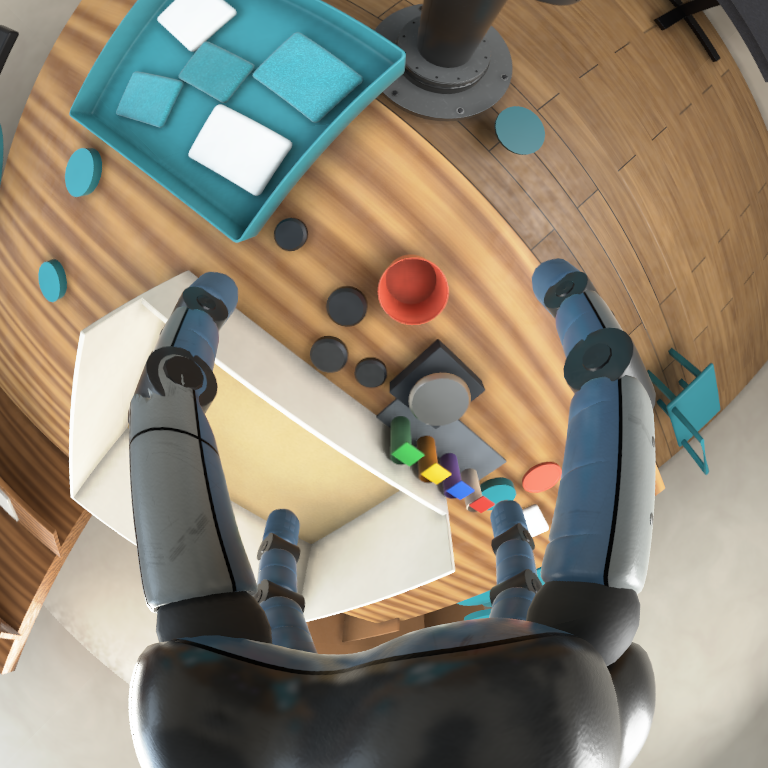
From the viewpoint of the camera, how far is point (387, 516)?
2.142 ft

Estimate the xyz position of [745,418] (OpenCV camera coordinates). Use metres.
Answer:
(2.376, 0.227, 1.247)

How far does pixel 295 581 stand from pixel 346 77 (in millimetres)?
501

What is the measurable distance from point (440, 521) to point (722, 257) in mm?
1855

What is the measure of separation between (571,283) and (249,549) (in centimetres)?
81.9

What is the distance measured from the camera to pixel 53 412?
25.00 inches

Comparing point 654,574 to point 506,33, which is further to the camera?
point 654,574

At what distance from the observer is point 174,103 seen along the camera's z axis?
297 millimetres

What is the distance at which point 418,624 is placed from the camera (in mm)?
1633

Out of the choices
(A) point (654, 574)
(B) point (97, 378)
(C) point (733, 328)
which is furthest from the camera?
(A) point (654, 574)

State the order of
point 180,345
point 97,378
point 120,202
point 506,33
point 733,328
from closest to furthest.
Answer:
point 180,345 < point 97,378 < point 120,202 < point 506,33 < point 733,328

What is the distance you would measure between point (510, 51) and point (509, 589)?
4.597 feet

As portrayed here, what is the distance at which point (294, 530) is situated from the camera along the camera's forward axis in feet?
0.51

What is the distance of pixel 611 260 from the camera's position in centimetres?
106.0

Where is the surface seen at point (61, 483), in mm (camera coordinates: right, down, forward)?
(-1335, 412, 873)

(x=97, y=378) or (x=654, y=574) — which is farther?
(x=654, y=574)

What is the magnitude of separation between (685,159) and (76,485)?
2.23 metres

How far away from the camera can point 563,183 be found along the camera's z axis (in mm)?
928

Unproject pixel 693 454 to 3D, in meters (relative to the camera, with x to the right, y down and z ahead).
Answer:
(1.488, 0.339, 1.086)

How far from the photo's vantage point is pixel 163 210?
1.288 ft

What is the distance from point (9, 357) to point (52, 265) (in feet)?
1.67

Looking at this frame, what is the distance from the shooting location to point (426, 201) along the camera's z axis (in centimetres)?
39.7

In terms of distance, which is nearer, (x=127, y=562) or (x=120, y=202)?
(x=120, y=202)
